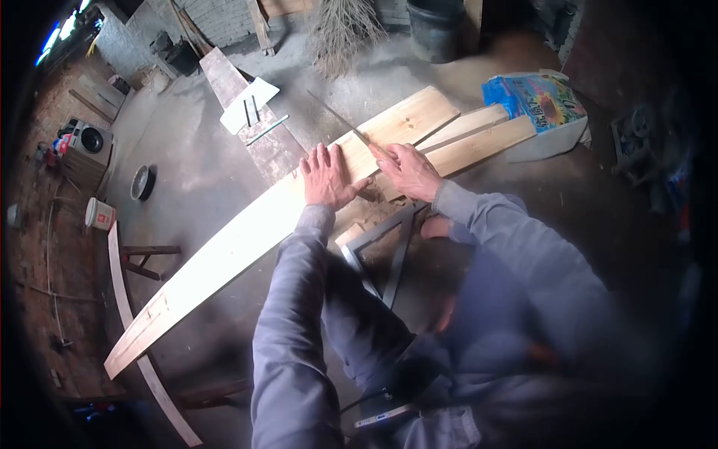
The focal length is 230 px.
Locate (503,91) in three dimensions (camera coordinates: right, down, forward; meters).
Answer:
(0.817, -0.667, 0.970)

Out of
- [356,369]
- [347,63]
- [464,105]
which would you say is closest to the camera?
[356,369]

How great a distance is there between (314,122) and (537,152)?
3.876ft

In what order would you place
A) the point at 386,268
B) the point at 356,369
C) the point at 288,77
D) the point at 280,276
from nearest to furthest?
the point at 280,276 → the point at 356,369 → the point at 386,268 → the point at 288,77

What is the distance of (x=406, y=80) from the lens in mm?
1082

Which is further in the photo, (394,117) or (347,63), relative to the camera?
(347,63)

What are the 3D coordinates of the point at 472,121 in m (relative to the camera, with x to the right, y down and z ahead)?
(0.559, -0.435, 0.955)

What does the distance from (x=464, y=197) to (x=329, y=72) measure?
119.0 cm

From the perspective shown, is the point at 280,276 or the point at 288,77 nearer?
the point at 280,276

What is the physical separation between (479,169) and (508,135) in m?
0.26

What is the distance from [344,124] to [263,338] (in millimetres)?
1059

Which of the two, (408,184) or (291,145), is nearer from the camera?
(408,184)

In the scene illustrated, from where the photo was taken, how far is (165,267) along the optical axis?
1149mm

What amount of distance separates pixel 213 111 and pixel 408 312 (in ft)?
6.12

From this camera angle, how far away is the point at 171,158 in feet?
4.51

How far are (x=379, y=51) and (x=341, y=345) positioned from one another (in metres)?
1.44

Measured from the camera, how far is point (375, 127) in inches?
21.08

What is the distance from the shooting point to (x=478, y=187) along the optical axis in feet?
3.06

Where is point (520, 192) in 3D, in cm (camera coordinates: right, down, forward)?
(76.7, -8.7, 88.5)

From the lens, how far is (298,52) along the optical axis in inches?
51.52

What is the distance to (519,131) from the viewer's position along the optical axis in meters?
0.92

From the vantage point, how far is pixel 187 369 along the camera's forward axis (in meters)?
0.94

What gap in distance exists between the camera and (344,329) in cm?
42.3
